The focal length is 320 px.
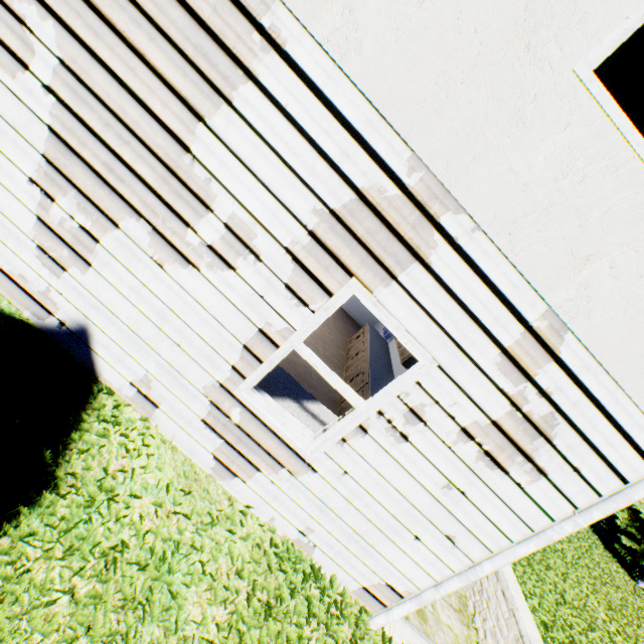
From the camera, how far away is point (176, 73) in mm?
2367

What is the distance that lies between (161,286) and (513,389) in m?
3.20

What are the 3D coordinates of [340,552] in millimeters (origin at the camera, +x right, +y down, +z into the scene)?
(204, 2535, 3535)

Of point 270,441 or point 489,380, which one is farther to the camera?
point 270,441

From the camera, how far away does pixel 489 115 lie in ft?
7.19

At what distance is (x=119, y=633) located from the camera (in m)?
2.11

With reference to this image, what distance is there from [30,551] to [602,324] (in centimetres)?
432

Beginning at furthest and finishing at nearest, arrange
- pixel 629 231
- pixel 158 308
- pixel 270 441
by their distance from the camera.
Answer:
1. pixel 270 441
2. pixel 158 308
3. pixel 629 231

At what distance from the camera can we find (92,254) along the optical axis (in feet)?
9.44

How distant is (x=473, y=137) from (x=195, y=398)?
3.22 meters

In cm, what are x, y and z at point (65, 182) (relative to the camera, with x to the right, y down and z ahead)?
(-216, -118, 272)

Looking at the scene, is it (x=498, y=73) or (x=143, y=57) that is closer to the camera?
(x=498, y=73)

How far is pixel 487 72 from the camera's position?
2.12m

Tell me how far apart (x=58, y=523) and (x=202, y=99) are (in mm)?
3169

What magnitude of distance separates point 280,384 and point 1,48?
12.3ft

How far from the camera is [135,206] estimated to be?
2699mm

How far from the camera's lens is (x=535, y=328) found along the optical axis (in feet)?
8.41

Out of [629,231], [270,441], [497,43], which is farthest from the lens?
[270,441]

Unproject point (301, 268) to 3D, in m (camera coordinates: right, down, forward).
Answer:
(-0.17, -0.45, 2.67)

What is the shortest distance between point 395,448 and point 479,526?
47.4 inches

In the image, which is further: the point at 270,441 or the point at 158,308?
the point at 270,441

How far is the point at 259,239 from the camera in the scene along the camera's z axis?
264 centimetres

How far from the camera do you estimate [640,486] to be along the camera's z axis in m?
2.73
